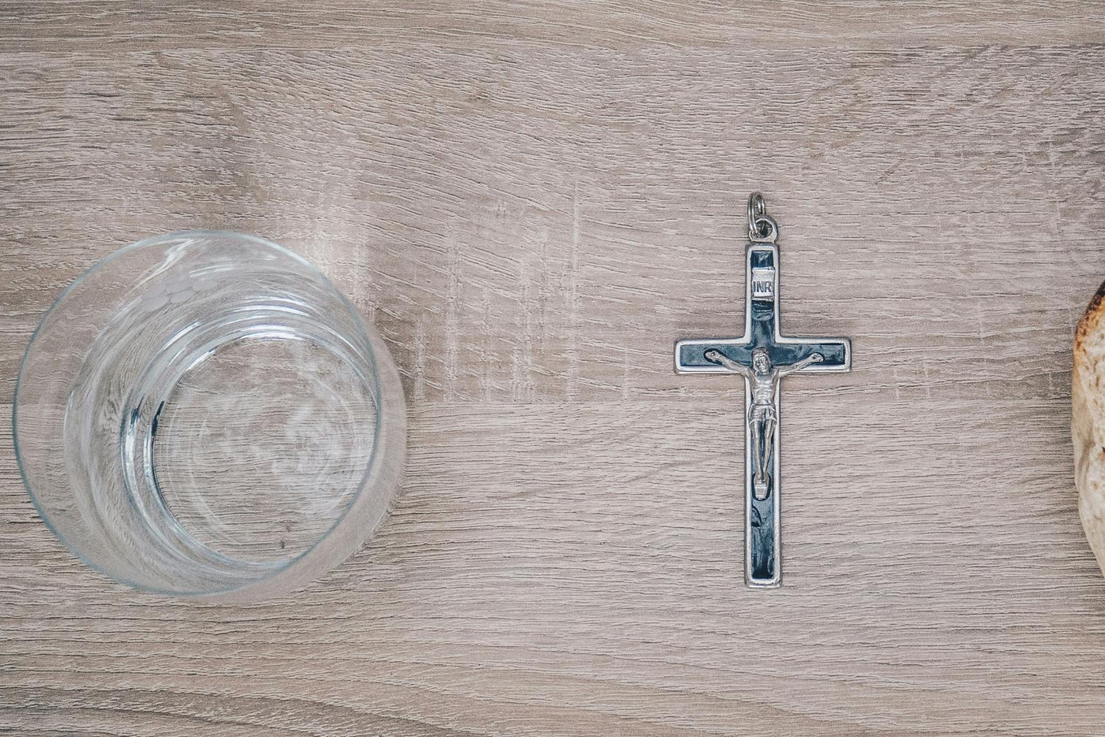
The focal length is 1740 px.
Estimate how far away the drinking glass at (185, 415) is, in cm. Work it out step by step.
Endpoints: (13, 415), (406, 415)
Physical size ≈ 9.8 cm
Size in the image = 406 - 13 = 393 px
Depth = focal length × physical size / size in the image = 1740 × 9.8 / 393 = 43.4 cm
